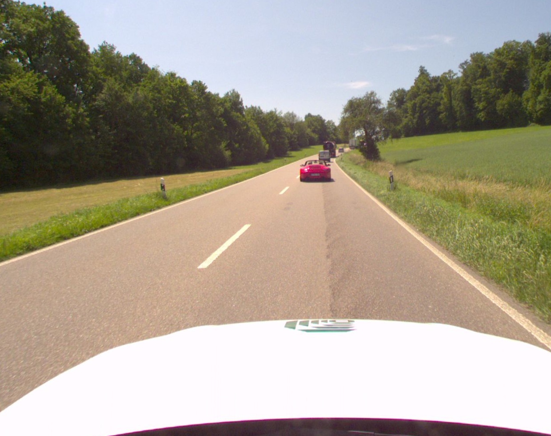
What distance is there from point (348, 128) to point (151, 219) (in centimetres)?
5488

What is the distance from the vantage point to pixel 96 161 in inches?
2378

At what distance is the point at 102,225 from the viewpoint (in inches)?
443

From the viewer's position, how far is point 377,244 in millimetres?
7634

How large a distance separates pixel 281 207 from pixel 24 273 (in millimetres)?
7556

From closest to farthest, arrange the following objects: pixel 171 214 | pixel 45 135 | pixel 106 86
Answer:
pixel 171 214 → pixel 45 135 → pixel 106 86

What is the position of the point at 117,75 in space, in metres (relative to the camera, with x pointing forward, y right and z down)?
(73.91, -26.68, -24.14)

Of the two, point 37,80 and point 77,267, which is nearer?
point 77,267

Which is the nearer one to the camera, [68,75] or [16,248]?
[16,248]

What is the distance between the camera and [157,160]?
74246mm

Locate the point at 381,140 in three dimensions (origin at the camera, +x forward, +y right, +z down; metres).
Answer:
(62.55, 16.00, -11.43)

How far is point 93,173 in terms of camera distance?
61986 millimetres

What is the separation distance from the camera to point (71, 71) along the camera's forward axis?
6161cm

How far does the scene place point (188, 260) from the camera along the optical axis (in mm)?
6776

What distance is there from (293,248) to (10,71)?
58.8 m

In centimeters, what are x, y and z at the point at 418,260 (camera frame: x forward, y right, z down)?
(617, 208, 59)

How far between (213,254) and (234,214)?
5.04m

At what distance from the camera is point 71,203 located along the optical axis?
26.2 m

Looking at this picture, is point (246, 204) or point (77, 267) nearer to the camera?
point (77, 267)

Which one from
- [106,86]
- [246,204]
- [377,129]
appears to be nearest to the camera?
[246,204]

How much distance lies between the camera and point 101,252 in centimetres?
788

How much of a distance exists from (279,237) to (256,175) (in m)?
27.4

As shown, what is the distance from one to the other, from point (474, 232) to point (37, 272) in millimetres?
6654
